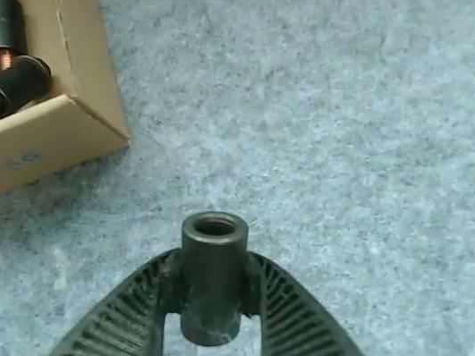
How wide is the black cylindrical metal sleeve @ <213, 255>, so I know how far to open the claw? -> That'd be about 16 mm.
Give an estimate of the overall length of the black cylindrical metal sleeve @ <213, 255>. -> I'd guess 37 mm.
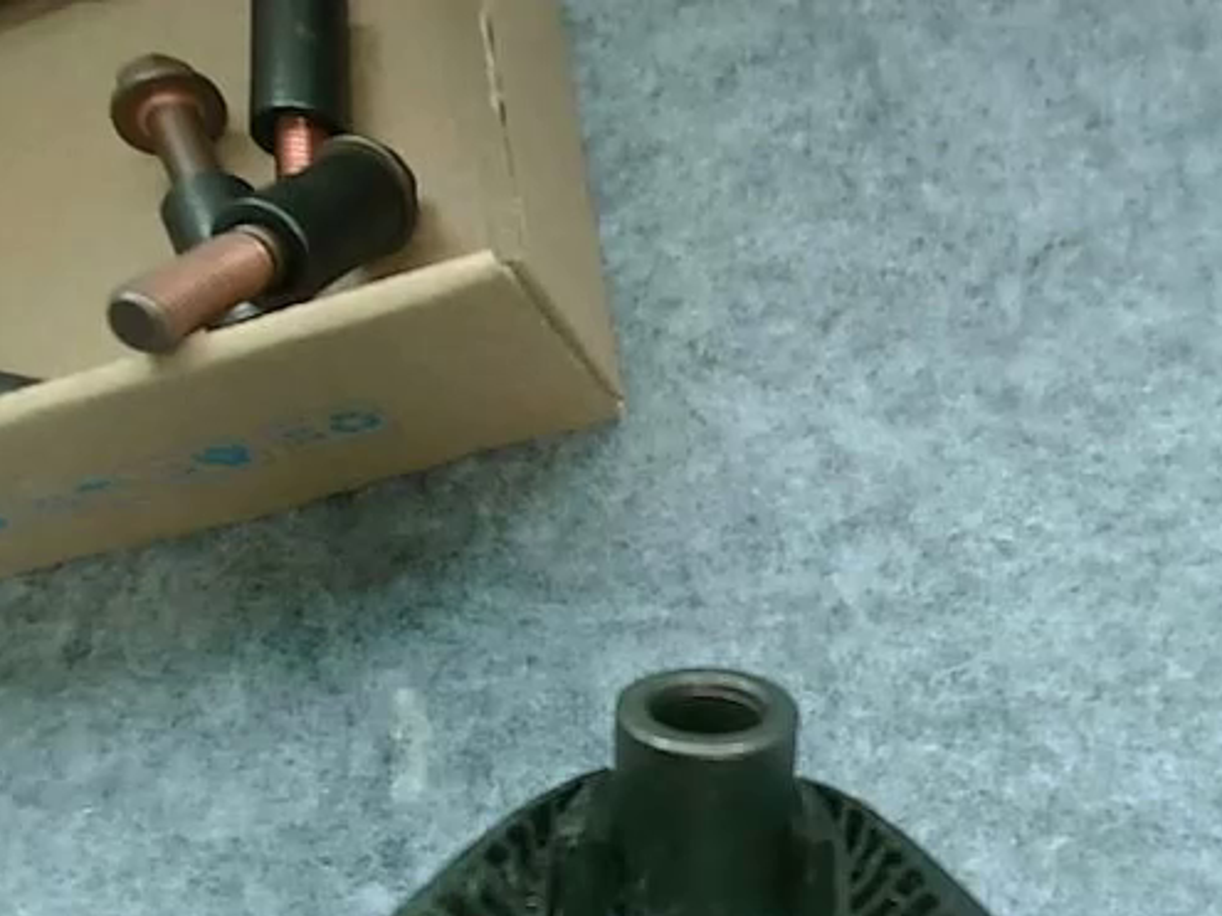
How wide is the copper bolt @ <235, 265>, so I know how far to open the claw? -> That'd be about 10 mm.
